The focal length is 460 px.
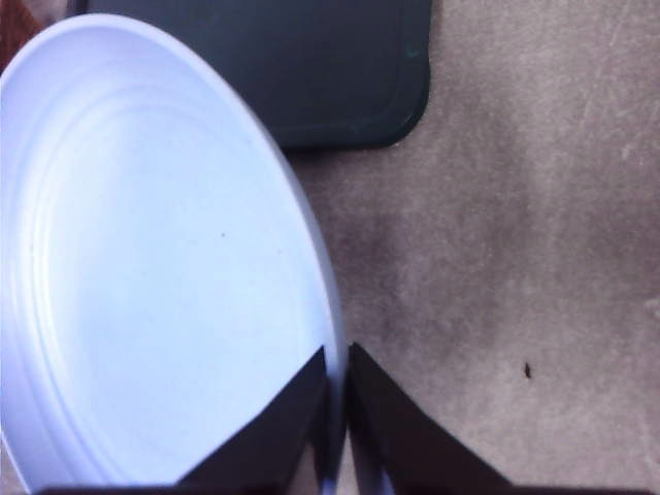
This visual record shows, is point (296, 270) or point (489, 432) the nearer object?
point (296, 270)

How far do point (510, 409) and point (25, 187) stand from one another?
8.44 inches

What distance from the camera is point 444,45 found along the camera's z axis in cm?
20.6

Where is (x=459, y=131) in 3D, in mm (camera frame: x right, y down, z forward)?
(51, -49, 199)

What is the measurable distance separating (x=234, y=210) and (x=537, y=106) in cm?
12.7

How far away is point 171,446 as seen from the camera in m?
0.173

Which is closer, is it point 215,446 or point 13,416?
point 215,446

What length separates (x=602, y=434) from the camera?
0.534 feet

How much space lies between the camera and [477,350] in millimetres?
185

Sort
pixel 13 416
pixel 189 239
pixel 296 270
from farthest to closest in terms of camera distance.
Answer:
1. pixel 13 416
2. pixel 189 239
3. pixel 296 270

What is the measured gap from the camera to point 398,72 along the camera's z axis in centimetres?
20.7

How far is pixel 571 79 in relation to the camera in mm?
181

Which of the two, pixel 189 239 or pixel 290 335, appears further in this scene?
pixel 189 239

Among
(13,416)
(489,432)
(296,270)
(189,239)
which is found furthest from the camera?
(13,416)

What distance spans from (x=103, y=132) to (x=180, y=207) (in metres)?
0.044

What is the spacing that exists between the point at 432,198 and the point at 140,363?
13.6 centimetres

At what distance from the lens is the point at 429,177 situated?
20.2 centimetres

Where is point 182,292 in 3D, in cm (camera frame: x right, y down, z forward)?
(-5.5, 1.6, 16.4)

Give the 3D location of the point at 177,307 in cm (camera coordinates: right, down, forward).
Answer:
(-5.7, 2.2, 16.6)

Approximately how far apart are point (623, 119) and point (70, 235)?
0.222 meters

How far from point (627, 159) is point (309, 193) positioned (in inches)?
5.24

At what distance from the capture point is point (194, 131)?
5.56 inches

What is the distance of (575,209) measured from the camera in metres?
0.175
